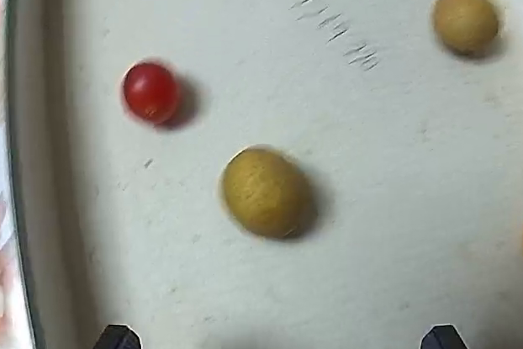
**Question:** If you crop this photo from the bottom edge upward, is the small red tomato @ 151,92 the last of the two to be cut away, compared with the tan fruit @ 265,191?
[a] no [b] yes
**Answer:** b

**Question:** Put a dot at the midpoint of the small red tomato @ 151,92 and the tan fruit @ 265,191: is the tan fruit @ 265,191 to the dot's left or right?
[a] right [b] left
**Answer:** a

**Question:** Which way, right or left, is the wrong direction to pan the camera to centre the small red tomato @ 151,92?
[a] right [b] left
**Answer:** a

